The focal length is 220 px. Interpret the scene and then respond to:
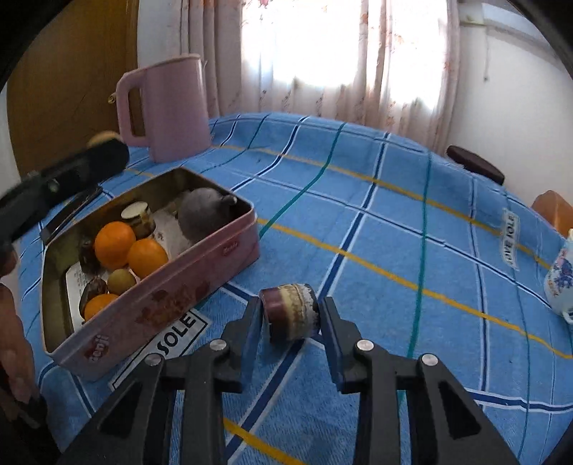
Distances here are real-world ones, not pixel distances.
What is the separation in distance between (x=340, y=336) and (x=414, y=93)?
6.474ft

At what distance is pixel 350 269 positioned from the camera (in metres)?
0.176

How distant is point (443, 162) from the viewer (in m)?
0.252

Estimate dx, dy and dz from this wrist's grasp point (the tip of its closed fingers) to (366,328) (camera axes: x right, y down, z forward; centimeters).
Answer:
(5.3, 2.1, 1.0)

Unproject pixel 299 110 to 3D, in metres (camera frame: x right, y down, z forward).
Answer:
(0.056, -0.742, 1.037)

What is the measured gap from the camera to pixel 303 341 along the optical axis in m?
0.133

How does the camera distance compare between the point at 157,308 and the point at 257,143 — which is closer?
the point at 157,308

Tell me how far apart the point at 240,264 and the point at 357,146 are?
262mm

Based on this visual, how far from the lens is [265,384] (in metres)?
0.112

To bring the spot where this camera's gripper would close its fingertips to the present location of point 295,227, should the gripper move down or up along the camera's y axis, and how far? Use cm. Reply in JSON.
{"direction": "up", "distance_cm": 5.5}

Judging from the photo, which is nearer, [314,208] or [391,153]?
[314,208]

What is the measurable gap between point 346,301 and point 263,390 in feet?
0.282

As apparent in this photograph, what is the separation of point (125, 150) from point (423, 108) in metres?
2.112

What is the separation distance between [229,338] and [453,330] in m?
0.165

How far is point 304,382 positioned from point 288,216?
0.162 meters

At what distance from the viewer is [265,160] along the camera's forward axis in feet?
1.110

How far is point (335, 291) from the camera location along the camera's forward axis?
0.161 m

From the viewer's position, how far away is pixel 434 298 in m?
0.154

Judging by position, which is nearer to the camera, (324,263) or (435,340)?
(435,340)

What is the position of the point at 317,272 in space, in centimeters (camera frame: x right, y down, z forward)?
(2.3, 2.1, 17.5)

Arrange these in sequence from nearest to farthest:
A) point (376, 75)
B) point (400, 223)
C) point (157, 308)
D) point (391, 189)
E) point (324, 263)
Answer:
point (157, 308) → point (324, 263) → point (400, 223) → point (391, 189) → point (376, 75)

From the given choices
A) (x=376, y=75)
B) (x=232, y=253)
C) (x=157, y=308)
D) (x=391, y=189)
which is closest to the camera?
(x=157, y=308)

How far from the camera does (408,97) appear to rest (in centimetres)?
122.4

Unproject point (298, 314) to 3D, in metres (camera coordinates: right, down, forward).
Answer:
(0.005, 0.037, 0.115)

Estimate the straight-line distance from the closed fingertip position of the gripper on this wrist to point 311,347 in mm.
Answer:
31

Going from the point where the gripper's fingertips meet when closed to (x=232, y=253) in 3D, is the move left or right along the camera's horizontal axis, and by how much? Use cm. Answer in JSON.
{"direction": "left", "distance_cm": 4.2}

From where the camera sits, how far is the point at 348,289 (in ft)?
0.533
